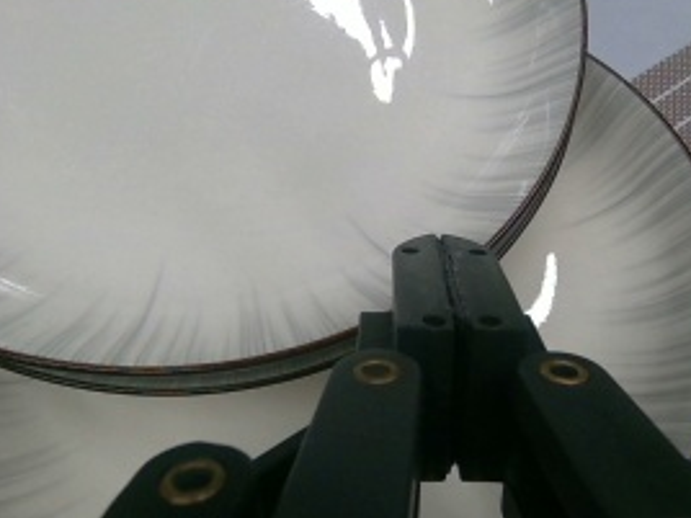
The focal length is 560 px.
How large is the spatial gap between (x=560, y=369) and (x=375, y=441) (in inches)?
1.09

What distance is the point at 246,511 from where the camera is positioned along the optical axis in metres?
0.057

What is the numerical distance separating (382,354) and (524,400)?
0.78 inches

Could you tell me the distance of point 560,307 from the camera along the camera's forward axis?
0.132 metres

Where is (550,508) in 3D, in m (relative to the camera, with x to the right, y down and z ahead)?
(0.024, 0.030, 0.063)

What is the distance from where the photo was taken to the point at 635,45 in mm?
200

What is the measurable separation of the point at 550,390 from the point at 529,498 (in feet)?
0.048

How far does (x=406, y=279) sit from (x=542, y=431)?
0.037 m

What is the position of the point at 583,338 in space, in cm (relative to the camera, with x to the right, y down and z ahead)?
(5.5, 1.8, 12.5)

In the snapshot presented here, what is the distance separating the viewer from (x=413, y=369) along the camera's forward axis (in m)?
0.073

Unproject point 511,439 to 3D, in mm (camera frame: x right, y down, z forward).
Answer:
(23, 25, 76)

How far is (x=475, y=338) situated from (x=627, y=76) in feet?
0.525

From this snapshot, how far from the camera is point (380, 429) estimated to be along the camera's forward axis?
62 millimetres

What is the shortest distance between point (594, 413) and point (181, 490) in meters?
0.046

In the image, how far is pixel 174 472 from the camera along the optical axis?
6.0cm

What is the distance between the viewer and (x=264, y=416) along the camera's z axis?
4.86 inches

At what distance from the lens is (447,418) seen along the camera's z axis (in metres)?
0.079

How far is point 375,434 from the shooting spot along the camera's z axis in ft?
0.201
